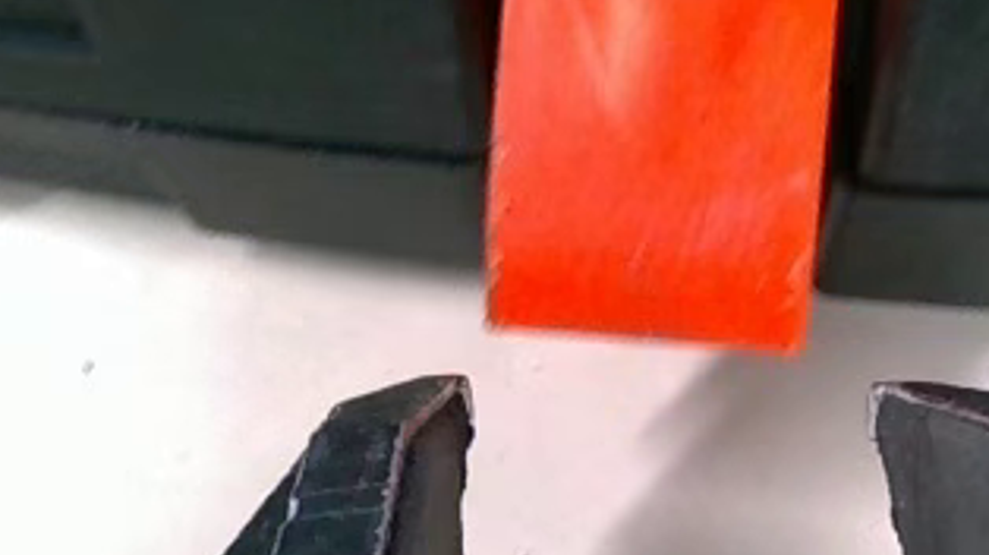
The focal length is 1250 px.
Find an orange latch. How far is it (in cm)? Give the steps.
Position in the image: (666, 108)
Edges: (494, 102), (830, 129)
Size in pixels = sqrt((830 - 494)^2 + (129 - 102)^2) = 337 px
Physical size: about 2.8 cm
Distance from the camera = focal length * physical size / size in pixels = 1250 * 2.8 / 337 = 10.4 cm
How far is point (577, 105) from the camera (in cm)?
10.3
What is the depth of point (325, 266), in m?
0.158
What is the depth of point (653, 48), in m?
0.102
